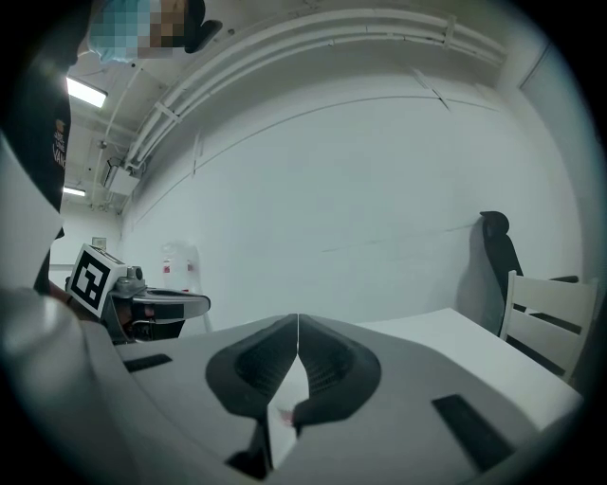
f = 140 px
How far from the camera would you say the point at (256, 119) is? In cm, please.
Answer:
roughly 105 centimetres
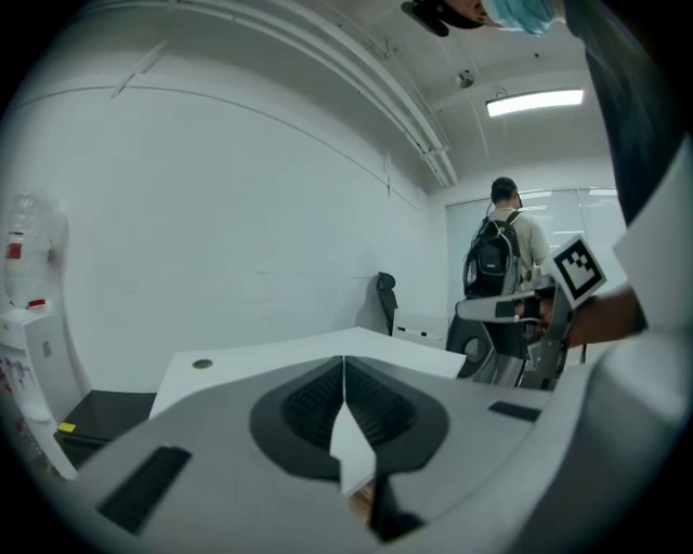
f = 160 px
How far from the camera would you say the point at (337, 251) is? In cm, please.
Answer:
roughly 120 centimetres
